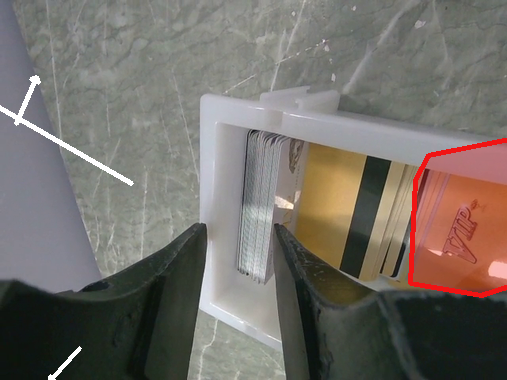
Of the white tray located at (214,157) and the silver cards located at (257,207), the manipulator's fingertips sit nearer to the silver cards.
